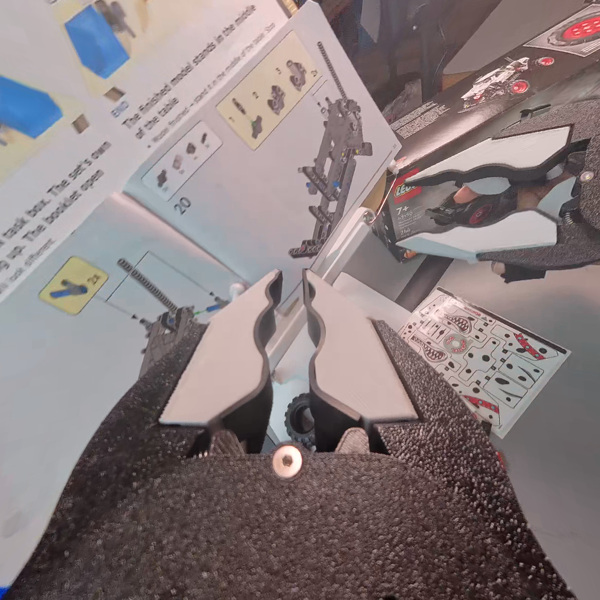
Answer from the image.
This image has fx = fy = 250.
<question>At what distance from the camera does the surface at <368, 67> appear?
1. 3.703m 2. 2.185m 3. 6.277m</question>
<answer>2. 2.185m</answer>
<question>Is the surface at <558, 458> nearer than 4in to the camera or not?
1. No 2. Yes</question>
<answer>1. No</answer>
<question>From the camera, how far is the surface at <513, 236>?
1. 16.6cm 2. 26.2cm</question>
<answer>1. 16.6cm</answer>
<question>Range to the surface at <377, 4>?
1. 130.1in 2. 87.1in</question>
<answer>2. 87.1in</answer>
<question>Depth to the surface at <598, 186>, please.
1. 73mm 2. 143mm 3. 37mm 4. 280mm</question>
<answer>2. 143mm</answer>
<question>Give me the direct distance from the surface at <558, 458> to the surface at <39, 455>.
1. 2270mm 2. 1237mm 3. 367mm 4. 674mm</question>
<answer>3. 367mm</answer>
